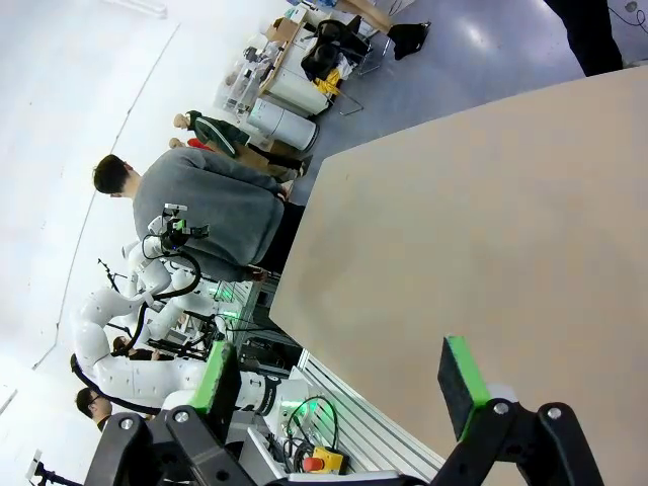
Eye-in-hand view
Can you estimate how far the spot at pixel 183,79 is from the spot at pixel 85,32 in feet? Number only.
4.6
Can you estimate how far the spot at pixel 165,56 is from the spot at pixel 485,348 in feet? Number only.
14.2
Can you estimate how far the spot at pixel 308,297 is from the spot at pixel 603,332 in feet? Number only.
2.6
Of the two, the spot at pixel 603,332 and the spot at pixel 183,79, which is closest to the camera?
spot at pixel 603,332
